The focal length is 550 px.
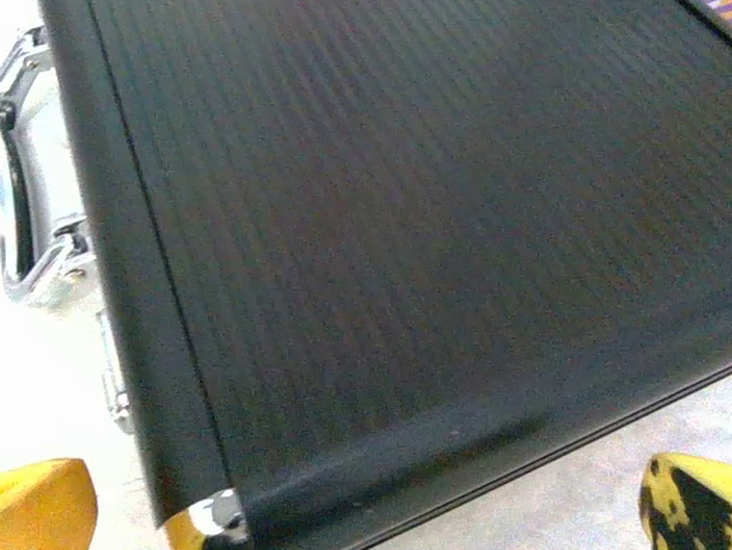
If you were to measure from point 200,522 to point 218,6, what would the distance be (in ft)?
0.45

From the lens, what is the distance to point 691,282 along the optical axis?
0.398ft

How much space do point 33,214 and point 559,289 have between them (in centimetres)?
17.1

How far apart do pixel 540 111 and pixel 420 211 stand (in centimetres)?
4.9

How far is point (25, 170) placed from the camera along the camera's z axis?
0.20 m

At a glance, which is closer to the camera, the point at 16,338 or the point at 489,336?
the point at 489,336

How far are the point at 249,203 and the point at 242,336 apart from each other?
0.105 ft

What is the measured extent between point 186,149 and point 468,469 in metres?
0.09

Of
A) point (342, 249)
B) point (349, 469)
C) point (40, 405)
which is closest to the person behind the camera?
point (349, 469)

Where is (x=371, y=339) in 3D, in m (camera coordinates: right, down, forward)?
(0.001, 0.012, 0.104)

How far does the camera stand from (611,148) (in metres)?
0.14

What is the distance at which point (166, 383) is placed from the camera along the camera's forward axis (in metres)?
0.10

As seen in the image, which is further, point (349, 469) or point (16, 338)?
point (16, 338)

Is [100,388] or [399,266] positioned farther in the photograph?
[100,388]

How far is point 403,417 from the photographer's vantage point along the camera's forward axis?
0.320 feet

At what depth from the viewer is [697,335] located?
119 millimetres

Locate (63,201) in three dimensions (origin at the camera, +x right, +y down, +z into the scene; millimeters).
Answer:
(-107, -26, 193)

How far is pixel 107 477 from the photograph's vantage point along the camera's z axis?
149mm

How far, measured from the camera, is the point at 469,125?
0.14 metres

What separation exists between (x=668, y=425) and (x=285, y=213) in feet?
0.45

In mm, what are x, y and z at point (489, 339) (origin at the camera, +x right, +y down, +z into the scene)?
(24, 13, 107)

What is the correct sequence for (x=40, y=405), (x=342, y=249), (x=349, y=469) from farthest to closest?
(x=40, y=405) → (x=342, y=249) → (x=349, y=469)

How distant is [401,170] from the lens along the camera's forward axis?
0.13m
